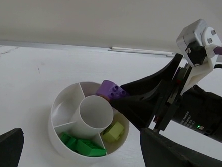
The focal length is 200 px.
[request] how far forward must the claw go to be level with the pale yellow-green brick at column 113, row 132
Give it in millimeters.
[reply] 122 millimeters.
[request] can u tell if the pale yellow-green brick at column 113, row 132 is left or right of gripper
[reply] Right.
